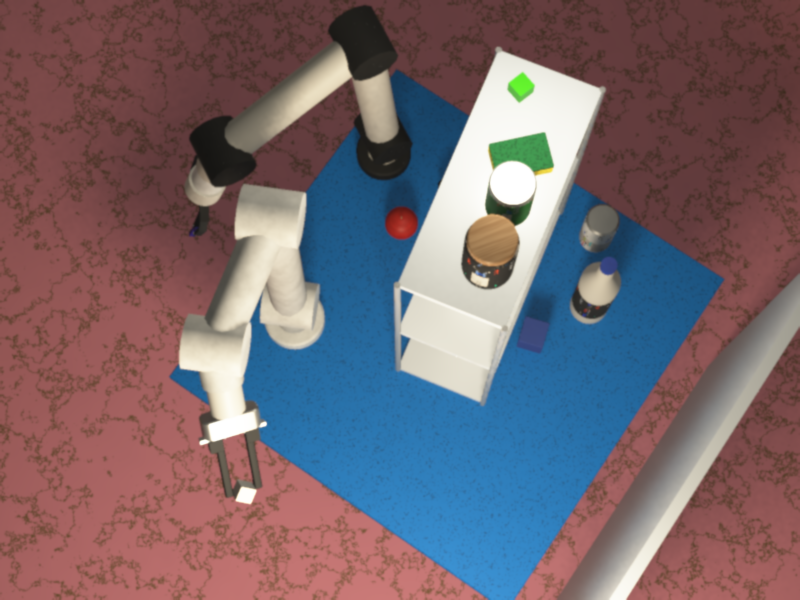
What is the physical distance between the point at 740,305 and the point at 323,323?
1194mm

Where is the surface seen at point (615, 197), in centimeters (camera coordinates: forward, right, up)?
(365.8, 53.7, 25.6)

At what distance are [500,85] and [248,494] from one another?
2.650 ft

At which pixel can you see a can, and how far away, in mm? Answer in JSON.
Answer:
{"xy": [511, 192], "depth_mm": 2214}

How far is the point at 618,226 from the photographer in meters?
2.87

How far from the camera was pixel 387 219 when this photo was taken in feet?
9.67

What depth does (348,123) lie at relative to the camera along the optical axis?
370.8 cm

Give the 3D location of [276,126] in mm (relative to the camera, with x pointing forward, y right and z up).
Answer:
(2492, -210, 295)

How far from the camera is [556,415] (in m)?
2.90

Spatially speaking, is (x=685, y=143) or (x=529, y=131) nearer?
(x=529, y=131)

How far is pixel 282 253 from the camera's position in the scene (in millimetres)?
2433

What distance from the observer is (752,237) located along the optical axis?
3.63m

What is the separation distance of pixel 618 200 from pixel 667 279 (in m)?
0.72

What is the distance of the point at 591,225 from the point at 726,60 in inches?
43.27

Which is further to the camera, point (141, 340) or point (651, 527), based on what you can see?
point (141, 340)

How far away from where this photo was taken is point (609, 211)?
2.87 meters

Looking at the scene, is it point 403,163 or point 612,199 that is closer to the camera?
point 403,163

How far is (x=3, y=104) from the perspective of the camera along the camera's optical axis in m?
3.72
